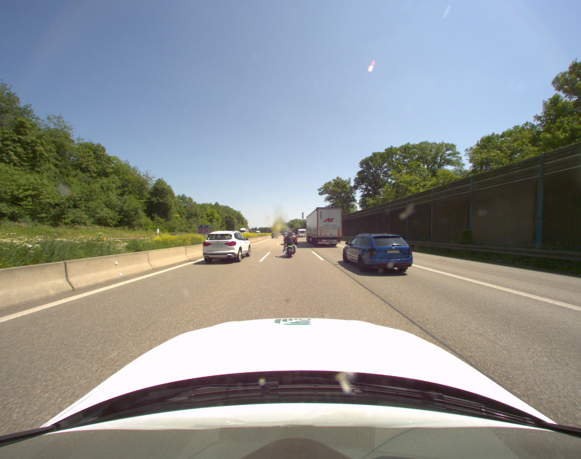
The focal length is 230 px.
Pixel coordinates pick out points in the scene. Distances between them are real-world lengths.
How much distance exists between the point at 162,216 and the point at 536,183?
6960 cm

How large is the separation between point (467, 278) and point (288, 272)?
19.3 feet

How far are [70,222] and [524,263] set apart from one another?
49.9m

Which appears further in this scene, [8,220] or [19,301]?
[8,220]

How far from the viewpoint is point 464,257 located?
42.9 ft

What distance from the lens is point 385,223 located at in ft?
91.1

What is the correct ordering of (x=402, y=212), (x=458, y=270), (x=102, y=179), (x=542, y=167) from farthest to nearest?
1. (x=102, y=179)
2. (x=402, y=212)
3. (x=542, y=167)
4. (x=458, y=270)

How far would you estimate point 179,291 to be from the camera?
6052 mm

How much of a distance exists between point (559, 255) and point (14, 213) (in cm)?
4650

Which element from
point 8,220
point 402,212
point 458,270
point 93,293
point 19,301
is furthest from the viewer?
point 8,220

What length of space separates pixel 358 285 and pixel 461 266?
6.36 m

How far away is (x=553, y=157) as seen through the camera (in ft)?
33.6

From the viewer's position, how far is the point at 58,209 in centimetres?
3213

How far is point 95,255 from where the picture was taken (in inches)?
308

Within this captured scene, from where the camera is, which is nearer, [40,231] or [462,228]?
[462,228]

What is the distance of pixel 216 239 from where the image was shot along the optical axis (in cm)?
1260

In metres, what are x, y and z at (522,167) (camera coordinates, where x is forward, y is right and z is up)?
(11.58, 11.70, 3.04)

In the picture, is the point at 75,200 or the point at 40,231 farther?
the point at 75,200

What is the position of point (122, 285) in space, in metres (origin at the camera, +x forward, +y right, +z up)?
(6.90, -5.08, -1.68)

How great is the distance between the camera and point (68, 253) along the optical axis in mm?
6922

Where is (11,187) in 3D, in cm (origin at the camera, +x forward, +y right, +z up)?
(2579, -3156, 465)

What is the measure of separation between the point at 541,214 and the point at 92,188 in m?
53.4

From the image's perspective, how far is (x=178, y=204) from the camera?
257 ft
